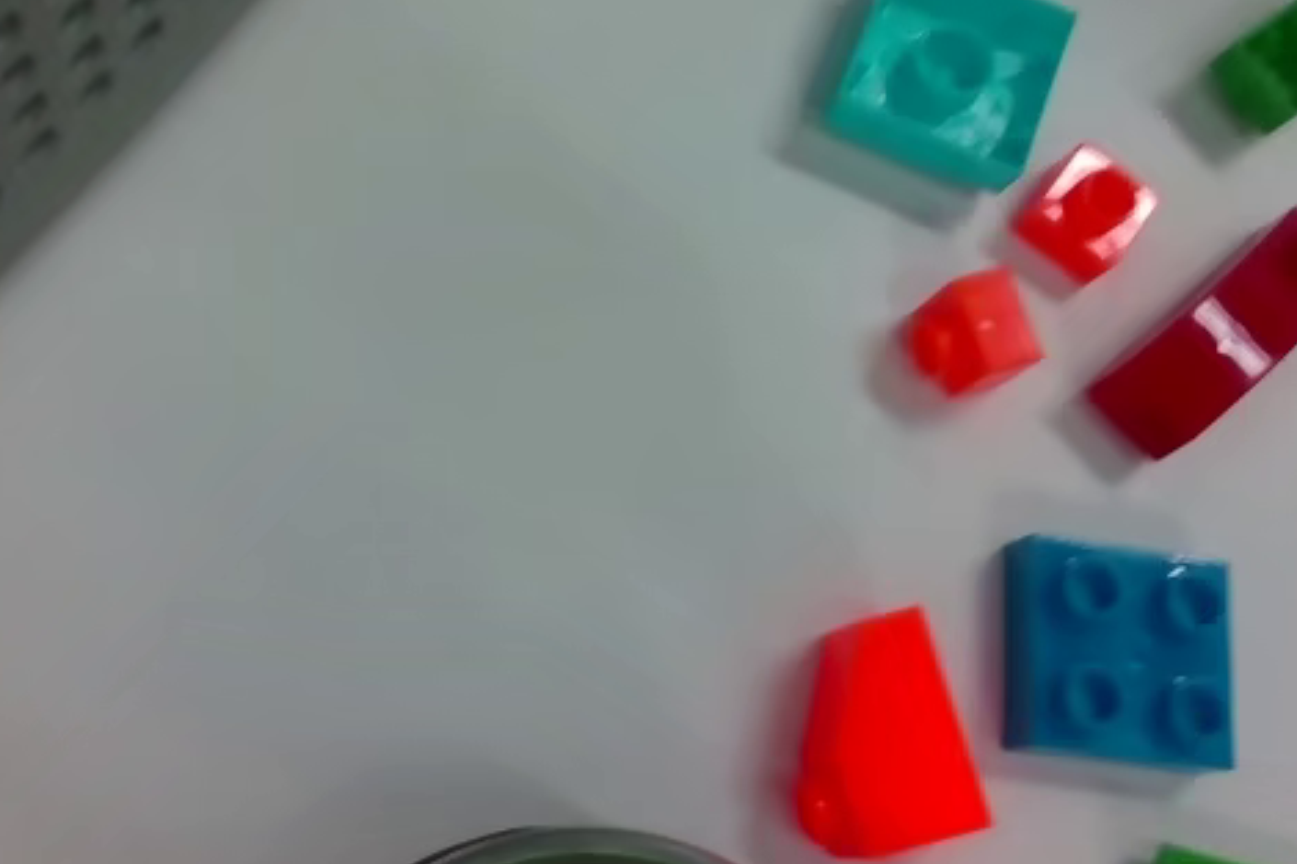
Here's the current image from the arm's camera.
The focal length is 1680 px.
Prompt: Hey, how wide's the blue block @ [1119, 633] (millimeters)? Just the number.
Response: 32

